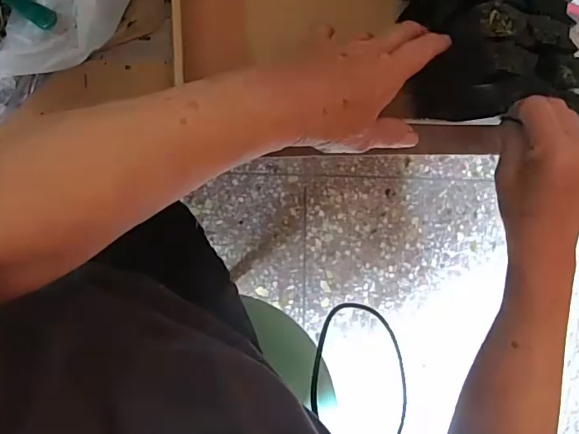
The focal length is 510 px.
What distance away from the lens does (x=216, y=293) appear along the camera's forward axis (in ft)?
1.504

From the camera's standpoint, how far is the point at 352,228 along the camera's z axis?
1.026 metres

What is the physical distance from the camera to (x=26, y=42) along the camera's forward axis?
284 millimetres

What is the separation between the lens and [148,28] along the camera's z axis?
38.0 cm

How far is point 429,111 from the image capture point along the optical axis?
0.426 metres

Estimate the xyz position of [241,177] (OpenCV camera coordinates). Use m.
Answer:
(-0.090, -0.074, 0.949)

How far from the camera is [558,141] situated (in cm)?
28.0

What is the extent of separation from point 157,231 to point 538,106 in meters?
0.336

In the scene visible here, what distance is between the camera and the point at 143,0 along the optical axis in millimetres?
371

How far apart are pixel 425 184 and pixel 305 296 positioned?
1.141 ft

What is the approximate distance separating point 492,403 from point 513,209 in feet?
0.455

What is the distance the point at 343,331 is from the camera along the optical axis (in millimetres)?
1036

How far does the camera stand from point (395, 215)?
1.051 meters

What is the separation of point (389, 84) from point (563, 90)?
0.489 ft

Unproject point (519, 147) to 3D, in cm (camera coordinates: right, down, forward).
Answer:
(15.1, -4.4, 30.7)

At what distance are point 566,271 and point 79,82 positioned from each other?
1.270 ft

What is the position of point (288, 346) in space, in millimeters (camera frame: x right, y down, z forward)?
(-1, 134, 516)
